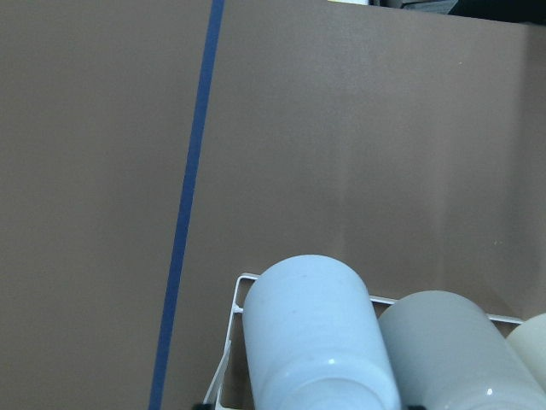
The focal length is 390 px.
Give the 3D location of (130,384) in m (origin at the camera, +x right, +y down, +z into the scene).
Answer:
(-0.116, 0.147, 0.319)

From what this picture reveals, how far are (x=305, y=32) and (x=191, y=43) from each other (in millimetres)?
94

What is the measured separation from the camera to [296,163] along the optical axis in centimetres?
32.0

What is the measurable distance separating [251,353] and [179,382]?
0.156 metres

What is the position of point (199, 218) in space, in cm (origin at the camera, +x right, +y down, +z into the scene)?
(-6.1, 1.2, 32.1)

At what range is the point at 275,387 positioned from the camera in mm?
163

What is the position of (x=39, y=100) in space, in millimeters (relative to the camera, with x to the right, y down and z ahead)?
(-195, -86, 327)

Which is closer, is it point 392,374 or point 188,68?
point 392,374

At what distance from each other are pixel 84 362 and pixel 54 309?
0.050 meters

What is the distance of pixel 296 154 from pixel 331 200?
4.7 cm

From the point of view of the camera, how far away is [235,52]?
0.324 meters

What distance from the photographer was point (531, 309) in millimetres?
312

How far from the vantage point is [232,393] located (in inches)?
12.34

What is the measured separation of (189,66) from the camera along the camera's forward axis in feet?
1.065

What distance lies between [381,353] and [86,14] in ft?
1.114

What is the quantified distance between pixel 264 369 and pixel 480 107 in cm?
26.9

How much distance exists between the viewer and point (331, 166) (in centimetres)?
32.0

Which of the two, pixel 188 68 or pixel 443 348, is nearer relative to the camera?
pixel 443 348

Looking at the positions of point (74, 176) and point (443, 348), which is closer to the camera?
point (443, 348)

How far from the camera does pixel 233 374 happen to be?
314 mm

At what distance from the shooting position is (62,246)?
0.324 m
